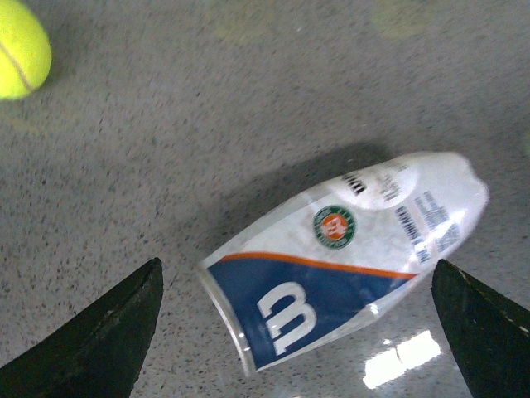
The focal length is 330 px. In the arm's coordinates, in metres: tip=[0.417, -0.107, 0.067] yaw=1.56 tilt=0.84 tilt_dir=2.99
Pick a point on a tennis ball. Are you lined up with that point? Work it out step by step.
Tennis ball: pixel (25, 43)
Spot straight below the gripper: (251, 290)
Gap right in the picture ≈ -0.149 m
Gap up in the picture ≈ 0.145 m
Picture right, in the arm's axes = (cos(yaw), sin(yaw)) = (cos(1.56), sin(1.56)) = (0.011, 1.000)
Picture up, in the arm's axes = (-sin(yaw), cos(yaw)) = (-1.000, 0.011)
Move = gap right * picture right + gap up * picture up = -0.149 * (0.011, 1.000) + 0.145 * (-1.000, 0.011) = (-0.147, -0.147) m
Target = tip + move = (0.417, -0.107) + (-0.147, -0.147) = (0.270, -0.254) m
Length of the move = sqrt((-0.147)^2 + (-0.147)^2) = 0.208 m
Lined up (within 0.02 m)? 0.208 >= 0.02, so no
